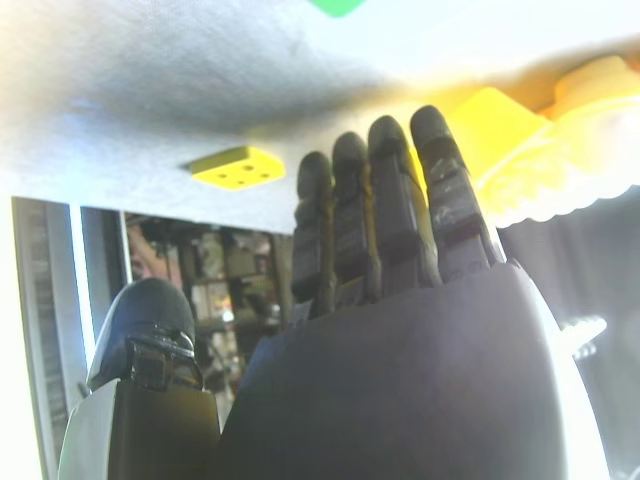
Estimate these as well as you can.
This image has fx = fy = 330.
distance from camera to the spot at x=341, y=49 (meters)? 0.121 meters
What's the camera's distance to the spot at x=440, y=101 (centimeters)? 17.2 centimeters
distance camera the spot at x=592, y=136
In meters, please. 0.154 meters
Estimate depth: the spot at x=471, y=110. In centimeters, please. 15.8 centimeters
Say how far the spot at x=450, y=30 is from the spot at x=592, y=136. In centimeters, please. 9.0 centimeters
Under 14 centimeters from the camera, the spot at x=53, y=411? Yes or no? No
